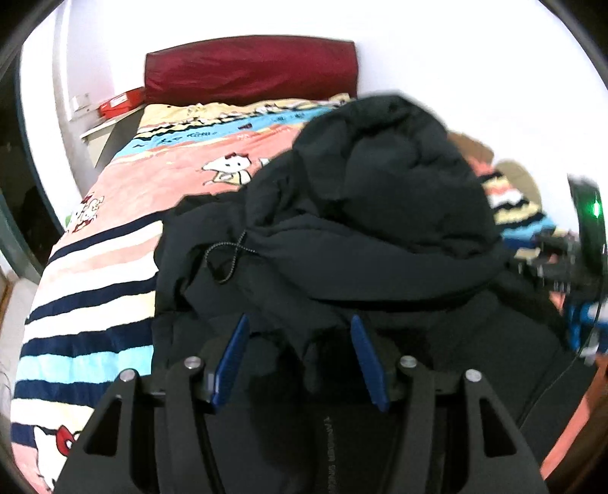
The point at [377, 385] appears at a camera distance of 2.8 in.
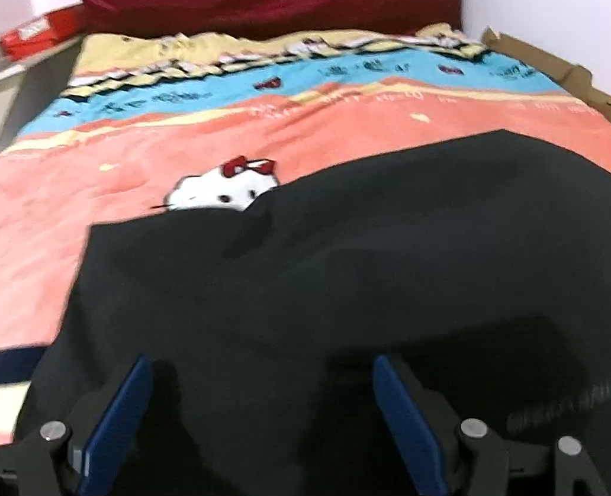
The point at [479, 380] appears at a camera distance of 4.3 in.
